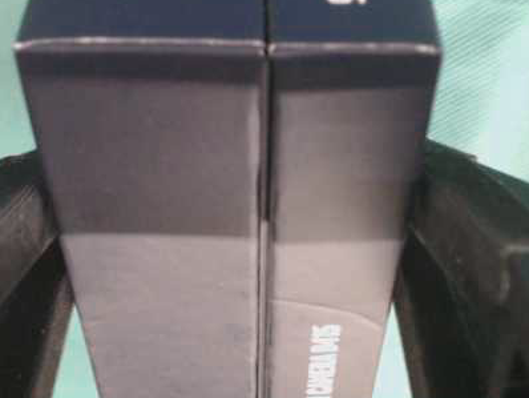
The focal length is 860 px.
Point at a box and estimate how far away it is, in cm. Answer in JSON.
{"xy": [225, 97], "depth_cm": 10.5}
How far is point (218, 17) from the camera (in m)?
0.101
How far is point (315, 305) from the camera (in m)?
0.132
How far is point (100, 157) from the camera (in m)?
0.111
